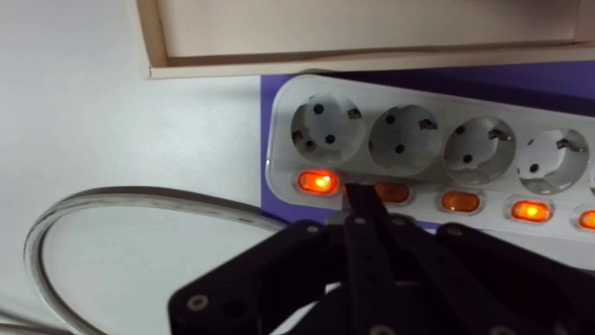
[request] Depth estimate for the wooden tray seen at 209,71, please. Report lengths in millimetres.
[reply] 195 mm
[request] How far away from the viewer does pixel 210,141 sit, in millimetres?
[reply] 221 mm
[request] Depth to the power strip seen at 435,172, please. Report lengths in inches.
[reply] 7.5 in
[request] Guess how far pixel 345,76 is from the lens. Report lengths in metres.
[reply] 0.206 m
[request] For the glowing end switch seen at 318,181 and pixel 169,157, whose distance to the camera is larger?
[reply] pixel 169,157
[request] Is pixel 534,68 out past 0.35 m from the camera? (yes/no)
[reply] no
